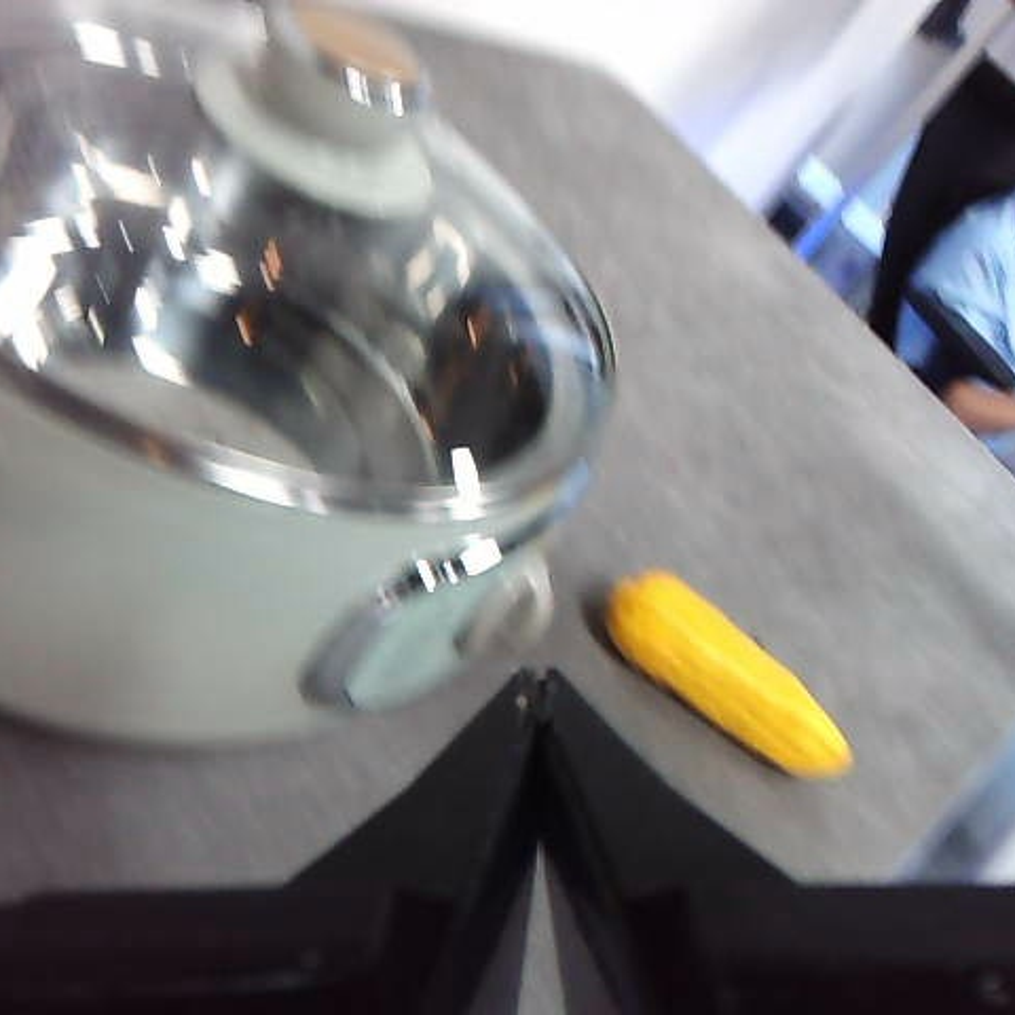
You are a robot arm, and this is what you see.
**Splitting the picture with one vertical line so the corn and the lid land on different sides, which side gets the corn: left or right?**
Right.

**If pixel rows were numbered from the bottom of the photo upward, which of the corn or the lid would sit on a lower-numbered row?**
The corn.

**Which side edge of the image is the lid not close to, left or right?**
Right.

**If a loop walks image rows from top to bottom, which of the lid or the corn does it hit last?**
The corn.

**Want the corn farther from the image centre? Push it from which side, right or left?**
Left.

